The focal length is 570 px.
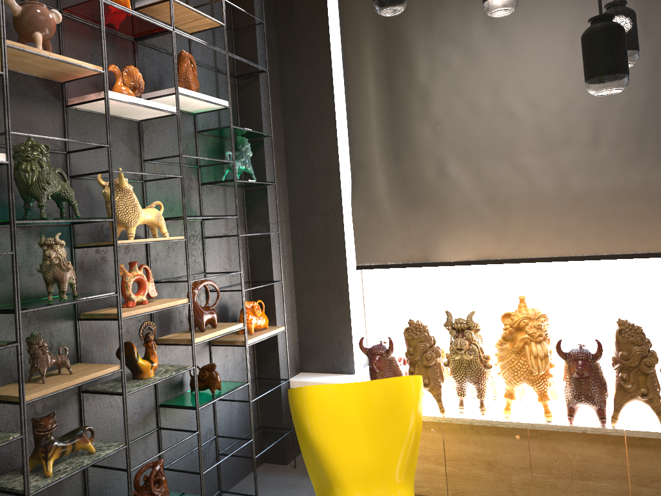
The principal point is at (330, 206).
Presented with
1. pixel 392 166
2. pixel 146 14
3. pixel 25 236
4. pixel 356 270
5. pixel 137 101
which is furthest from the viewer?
pixel 356 270

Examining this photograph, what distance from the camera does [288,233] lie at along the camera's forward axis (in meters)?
4.23

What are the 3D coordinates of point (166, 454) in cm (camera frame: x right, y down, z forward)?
(-90, 136, 314)

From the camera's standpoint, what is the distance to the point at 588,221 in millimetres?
3429

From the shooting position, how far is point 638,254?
10.9 feet

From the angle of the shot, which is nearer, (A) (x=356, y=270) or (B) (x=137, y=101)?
(B) (x=137, y=101)

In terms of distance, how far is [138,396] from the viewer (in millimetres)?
2989

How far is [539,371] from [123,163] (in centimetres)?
241

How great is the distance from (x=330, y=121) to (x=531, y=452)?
2.45m

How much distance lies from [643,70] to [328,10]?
6.92 feet

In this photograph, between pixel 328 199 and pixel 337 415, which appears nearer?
pixel 337 415

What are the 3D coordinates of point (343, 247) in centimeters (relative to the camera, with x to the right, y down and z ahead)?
(9, 29, 409)

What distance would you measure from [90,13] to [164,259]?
4.44 feet

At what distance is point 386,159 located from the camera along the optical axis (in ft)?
13.1

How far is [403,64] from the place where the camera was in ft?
12.8

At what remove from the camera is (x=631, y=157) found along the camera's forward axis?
131 inches

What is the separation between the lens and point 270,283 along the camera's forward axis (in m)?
3.77

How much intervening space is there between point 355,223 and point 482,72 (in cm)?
132

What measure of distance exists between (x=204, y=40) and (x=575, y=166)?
250cm

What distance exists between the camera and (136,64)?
3168 mm

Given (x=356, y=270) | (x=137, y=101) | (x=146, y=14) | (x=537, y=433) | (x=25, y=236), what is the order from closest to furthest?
(x=25, y=236)
(x=137, y=101)
(x=537, y=433)
(x=146, y=14)
(x=356, y=270)

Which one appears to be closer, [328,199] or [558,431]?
[558,431]

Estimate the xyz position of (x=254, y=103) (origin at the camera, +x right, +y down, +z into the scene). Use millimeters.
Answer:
(-539, -731, 4056)
